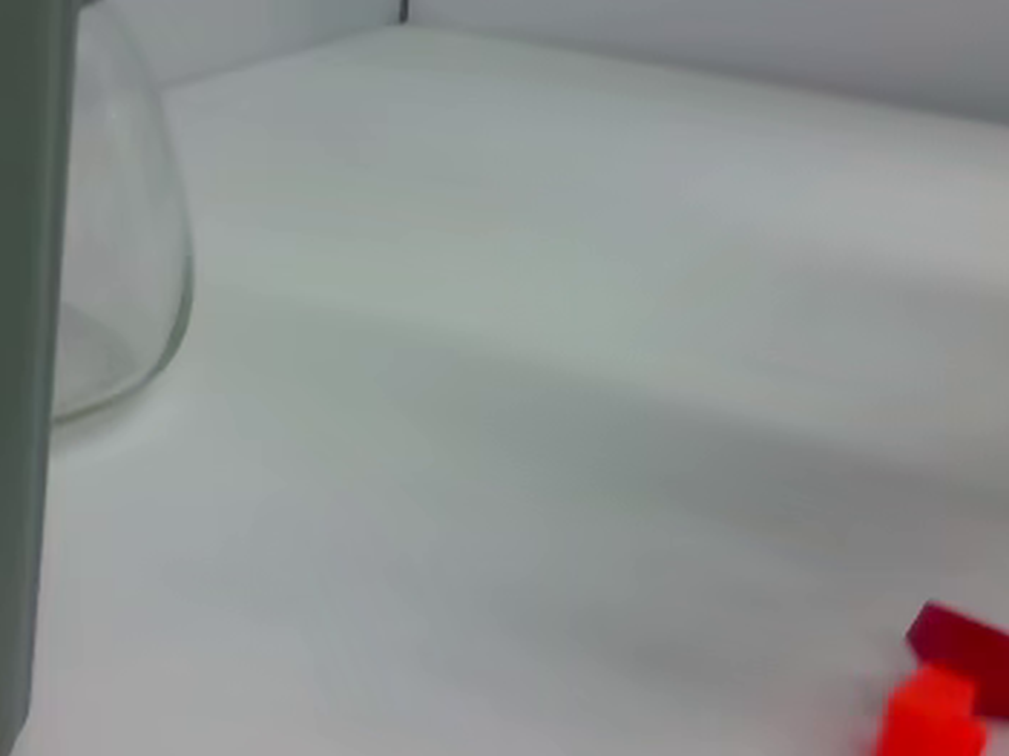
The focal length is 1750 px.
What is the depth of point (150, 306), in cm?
41.6
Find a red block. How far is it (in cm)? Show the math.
Location: (932, 740)
Edge pixels: (887, 718), (984, 745)
Size in the image = √((984 − 887)² + (745 − 718)²) = 101 px
Physical size ≈ 1.7 cm
Distance from the camera = focal length × physical size ÷ size in the image = 1750 × 1.7 ÷ 101 = 29.5 cm
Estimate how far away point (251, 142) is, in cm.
65.9
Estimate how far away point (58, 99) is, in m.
0.235
